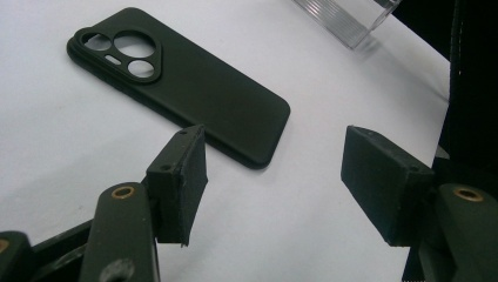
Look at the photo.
From one end to the other, the matte black phone case at 197,91 is roughly 16.0 cm.
